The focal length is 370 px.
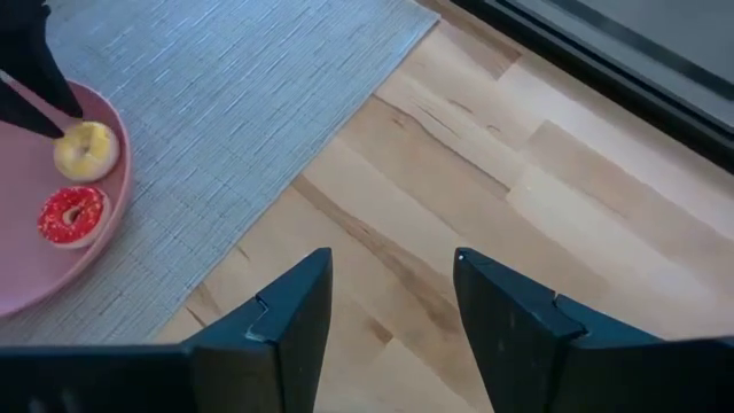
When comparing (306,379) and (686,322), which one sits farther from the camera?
(686,322)

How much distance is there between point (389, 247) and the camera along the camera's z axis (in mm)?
285

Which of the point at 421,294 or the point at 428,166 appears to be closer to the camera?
the point at 421,294

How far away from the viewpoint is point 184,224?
293 mm

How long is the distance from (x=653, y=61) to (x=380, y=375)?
1.179 feet

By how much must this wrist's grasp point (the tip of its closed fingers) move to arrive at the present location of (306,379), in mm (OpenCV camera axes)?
(-23, 17, -32)

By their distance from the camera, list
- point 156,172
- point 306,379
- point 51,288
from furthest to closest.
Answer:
point 156,172 → point 51,288 → point 306,379

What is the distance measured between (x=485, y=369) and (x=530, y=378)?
0.02 metres

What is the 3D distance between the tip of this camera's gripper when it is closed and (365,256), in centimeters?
17.5

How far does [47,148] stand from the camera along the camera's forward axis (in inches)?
12.36

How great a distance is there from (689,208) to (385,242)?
0.792 feet

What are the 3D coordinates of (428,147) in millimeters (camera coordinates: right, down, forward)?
(52, -50, 313)

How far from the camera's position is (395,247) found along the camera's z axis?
0.28 meters

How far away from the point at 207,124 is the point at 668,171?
0.39m

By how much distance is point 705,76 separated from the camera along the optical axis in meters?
0.33

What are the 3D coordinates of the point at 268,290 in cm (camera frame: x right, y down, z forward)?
(-2.0, 1.7, 7.6)

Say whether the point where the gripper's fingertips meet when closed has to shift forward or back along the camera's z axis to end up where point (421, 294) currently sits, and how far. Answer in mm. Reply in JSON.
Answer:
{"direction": "forward", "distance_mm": 163}

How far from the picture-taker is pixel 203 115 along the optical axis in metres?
0.33

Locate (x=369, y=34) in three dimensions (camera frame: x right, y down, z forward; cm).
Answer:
(0.3, -16.4, 35.5)

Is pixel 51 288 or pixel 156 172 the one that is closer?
pixel 51 288

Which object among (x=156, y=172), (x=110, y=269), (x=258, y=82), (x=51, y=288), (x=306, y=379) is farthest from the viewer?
(x=258, y=82)

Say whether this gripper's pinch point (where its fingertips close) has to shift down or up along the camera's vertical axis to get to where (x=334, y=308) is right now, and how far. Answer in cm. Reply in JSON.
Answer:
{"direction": "down", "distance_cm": 5.5}

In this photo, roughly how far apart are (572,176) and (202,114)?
0.32 m

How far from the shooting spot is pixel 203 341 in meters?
0.06

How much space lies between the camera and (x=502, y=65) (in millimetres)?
340

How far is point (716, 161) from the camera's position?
11.93 inches

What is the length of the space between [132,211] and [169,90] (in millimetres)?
117
